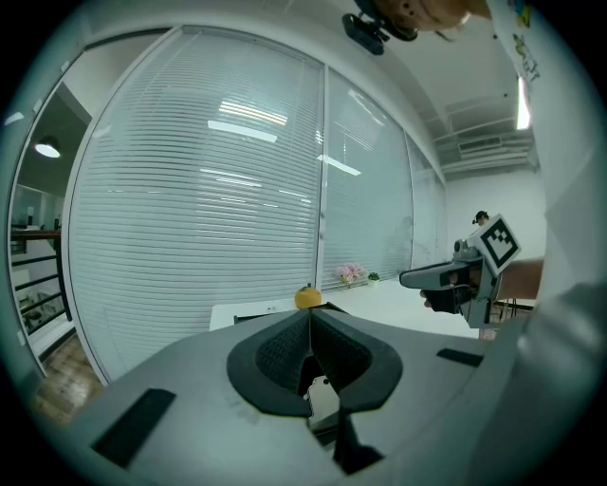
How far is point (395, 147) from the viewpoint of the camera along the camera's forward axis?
1.085m

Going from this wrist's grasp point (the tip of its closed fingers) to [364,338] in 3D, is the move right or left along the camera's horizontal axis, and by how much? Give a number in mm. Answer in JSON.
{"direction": "right", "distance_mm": 23}

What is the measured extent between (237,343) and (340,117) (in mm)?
1096

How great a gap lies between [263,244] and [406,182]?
4.654 ft

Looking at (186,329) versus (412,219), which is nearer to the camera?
(186,329)

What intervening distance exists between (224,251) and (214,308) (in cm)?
20.1

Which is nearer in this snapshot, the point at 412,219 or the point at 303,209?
the point at 303,209

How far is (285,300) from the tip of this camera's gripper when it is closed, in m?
0.495

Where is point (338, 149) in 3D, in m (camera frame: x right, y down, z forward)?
(0.174, -0.521, 0.704)

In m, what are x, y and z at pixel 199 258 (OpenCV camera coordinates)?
(-0.363, 0.053, 0.418)

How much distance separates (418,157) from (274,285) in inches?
90.26

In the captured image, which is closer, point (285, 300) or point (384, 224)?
point (285, 300)

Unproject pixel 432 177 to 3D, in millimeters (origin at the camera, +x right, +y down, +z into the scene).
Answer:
(2131, -1118, 1824)

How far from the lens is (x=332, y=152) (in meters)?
0.682

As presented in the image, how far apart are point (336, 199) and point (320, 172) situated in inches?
6.23

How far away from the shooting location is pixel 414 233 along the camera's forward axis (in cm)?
126.6

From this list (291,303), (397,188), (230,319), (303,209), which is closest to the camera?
(230,319)

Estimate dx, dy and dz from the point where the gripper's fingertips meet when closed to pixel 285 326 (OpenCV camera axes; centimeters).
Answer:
(-2.1, -0.1, -2.7)

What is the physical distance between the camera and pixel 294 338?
8.6 centimetres

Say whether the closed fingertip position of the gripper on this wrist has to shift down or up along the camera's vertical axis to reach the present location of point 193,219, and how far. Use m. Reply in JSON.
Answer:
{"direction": "up", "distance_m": 0.132}

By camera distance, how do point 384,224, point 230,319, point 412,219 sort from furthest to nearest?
point 412,219 → point 384,224 → point 230,319

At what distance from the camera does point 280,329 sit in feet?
0.254

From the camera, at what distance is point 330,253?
68.9cm

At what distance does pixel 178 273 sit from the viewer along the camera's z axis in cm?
38.1

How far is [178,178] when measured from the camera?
367mm

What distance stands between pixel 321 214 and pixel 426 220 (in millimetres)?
1673

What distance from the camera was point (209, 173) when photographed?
419 mm
